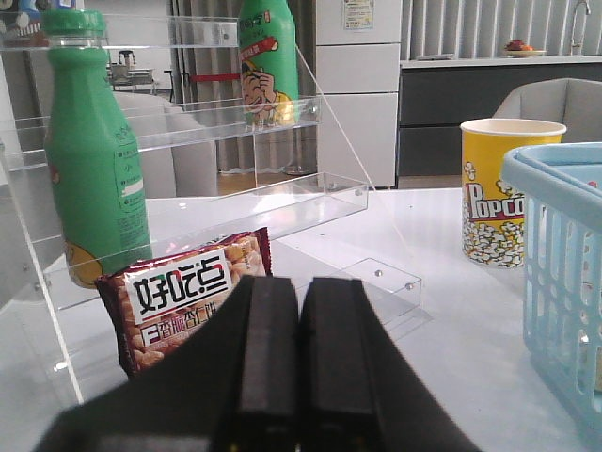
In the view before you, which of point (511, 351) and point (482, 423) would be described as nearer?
point (482, 423)

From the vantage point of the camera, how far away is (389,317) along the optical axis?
0.497 meters

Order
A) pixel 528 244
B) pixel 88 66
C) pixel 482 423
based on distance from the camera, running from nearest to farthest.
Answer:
pixel 88 66
pixel 482 423
pixel 528 244

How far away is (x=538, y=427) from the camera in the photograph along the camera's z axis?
34.6 centimetres

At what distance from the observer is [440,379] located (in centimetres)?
40.1

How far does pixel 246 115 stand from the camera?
490mm

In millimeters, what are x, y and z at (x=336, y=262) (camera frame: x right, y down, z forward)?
(47, 78, 633)

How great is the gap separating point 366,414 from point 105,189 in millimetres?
319

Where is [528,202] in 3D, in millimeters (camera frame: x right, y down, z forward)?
(180, -2, 368)

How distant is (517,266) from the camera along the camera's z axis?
595 millimetres

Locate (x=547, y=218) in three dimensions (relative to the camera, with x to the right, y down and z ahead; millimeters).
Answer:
(181, 10, 341)

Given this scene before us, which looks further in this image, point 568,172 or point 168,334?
point 568,172

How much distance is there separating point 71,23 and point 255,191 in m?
0.242

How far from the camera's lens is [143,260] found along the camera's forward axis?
0.373m

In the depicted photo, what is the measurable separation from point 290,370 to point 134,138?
32.0cm

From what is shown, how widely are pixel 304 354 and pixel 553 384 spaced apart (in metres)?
0.375

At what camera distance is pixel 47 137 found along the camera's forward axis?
13.44 inches

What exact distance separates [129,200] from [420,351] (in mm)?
296

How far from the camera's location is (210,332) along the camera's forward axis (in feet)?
0.284

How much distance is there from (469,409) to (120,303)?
0.279 m

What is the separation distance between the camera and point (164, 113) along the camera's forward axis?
1.421 feet

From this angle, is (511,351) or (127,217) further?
(511,351)

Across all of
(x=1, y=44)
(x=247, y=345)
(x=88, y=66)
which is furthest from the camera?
(x=1, y=44)
